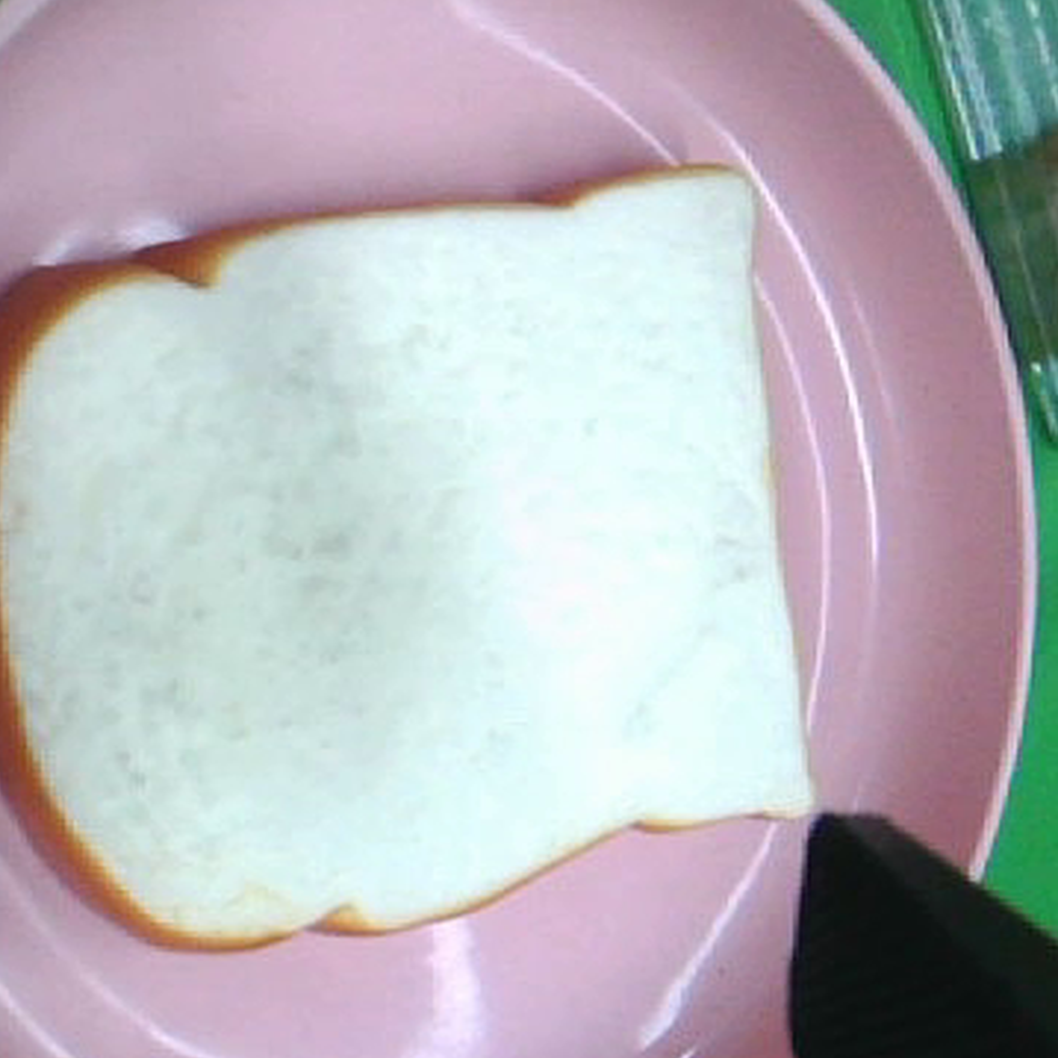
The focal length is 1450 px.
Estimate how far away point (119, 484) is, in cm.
18.3
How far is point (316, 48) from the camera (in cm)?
20.7
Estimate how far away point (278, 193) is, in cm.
20.8
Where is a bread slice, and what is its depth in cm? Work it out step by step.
Pixel: (387, 552)
Edges: (334, 219), (428, 917)
Span in the image = √((428 − 334)² + (917 − 219)²) = 704 px
Real span ≈ 9.9 cm
Depth = focal length × real span ÷ span in the image = 1450 × 9.9 ÷ 704 = 20.4 cm
